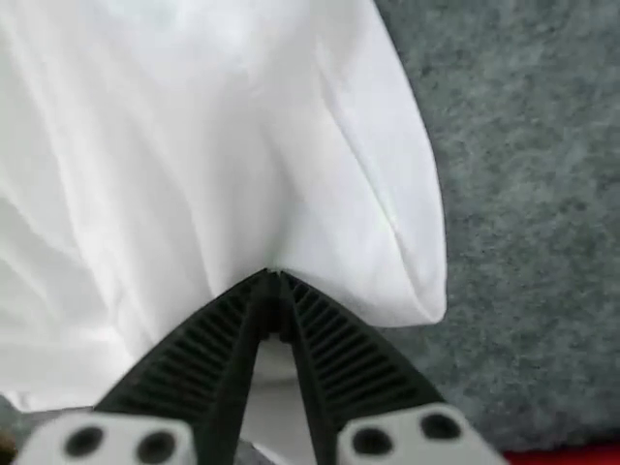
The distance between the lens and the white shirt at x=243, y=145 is 10.8 centimeters.
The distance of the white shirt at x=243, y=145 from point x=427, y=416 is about 7.1 centimeters.
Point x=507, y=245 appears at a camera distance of 11.7 centimeters.
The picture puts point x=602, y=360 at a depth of 13.4 centimeters.
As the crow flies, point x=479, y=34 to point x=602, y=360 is 10.6 centimeters.
